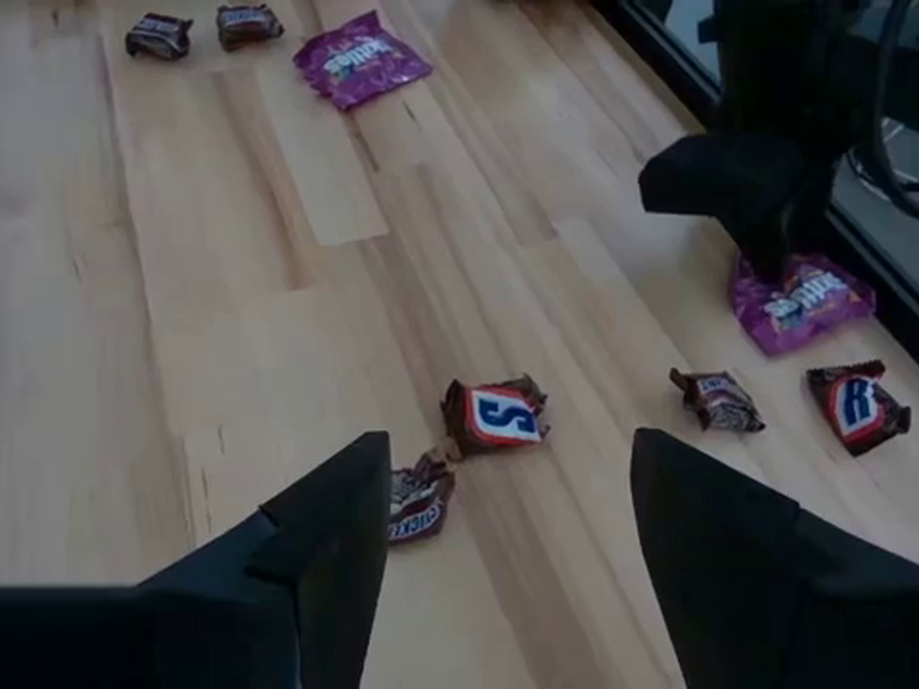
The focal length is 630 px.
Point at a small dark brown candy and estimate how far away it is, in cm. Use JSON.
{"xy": [864, 414], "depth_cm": 30.0}
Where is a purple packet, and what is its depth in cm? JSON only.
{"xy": [353, 60], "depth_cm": 43.3}
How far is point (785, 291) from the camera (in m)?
0.350
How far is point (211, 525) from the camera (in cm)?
25.8
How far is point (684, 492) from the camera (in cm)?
8.2
